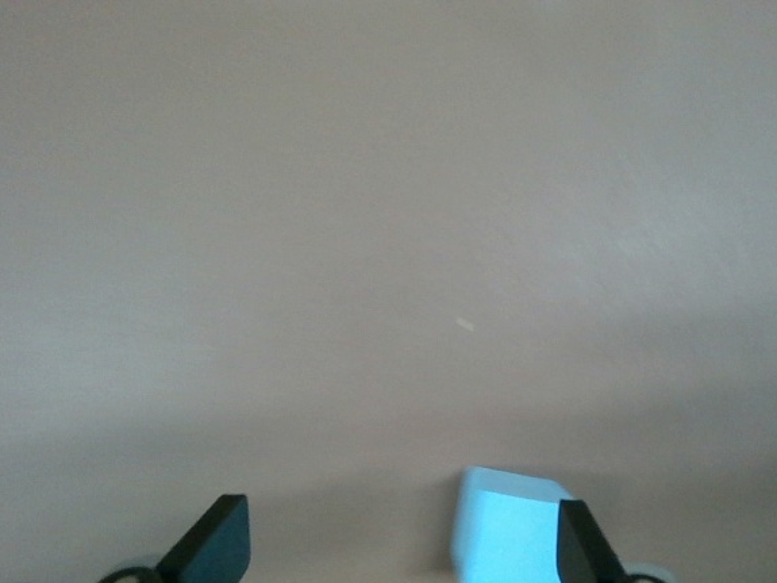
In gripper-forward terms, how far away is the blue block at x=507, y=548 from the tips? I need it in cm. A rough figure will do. 12
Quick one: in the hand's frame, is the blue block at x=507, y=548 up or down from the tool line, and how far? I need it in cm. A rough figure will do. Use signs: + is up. -7
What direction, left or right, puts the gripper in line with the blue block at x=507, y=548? right
